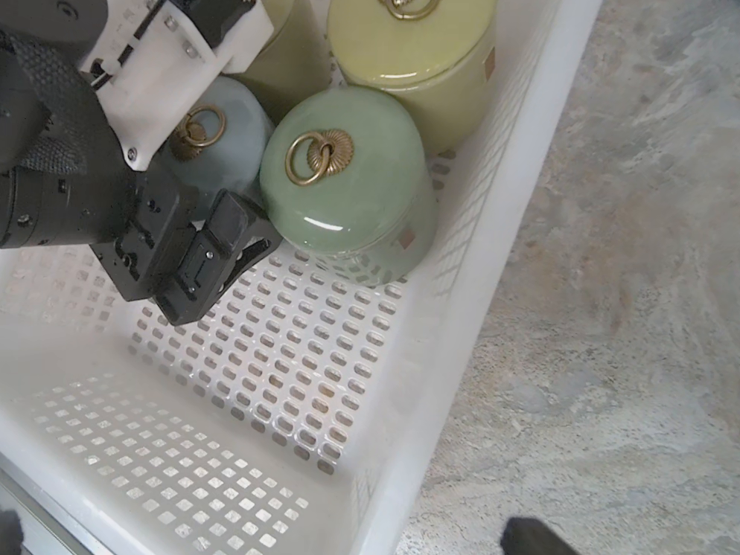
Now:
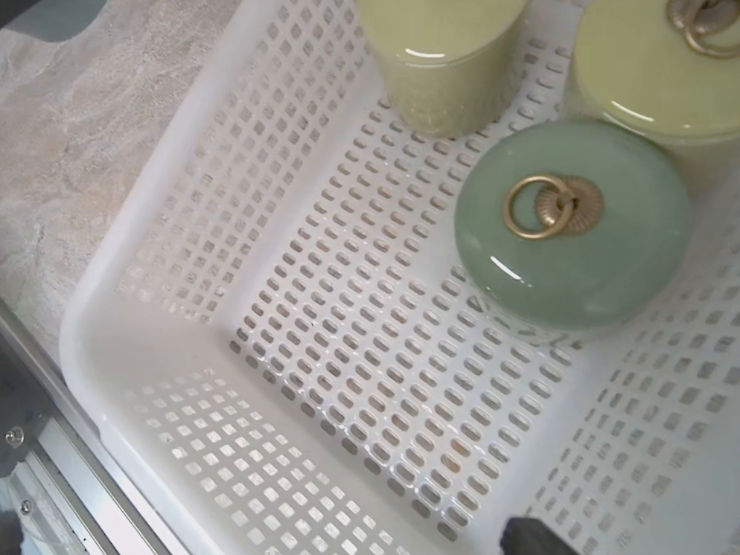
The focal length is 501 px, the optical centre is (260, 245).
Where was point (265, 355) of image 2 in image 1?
[158, 350]
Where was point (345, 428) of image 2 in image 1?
[232, 398]
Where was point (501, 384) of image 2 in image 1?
[351, 327]
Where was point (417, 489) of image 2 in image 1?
[296, 436]
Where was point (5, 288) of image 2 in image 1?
out of view
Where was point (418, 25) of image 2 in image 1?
hidden
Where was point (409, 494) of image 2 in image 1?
[290, 442]
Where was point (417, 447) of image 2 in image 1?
[292, 399]
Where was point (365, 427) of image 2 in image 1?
[248, 393]
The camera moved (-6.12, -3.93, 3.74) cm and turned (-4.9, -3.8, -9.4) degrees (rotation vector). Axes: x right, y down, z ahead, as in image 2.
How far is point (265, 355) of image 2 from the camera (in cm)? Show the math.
In image 1: (158, 350)
Lens distortion: small, but non-square pixels can throw off triangulation
Estimated depth ~ 34.0 cm
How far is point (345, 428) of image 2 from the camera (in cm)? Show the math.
In image 1: (232, 398)
Lens distortion: small, but non-square pixels can throw off triangulation
Estimated depth ~ 30.5 cm
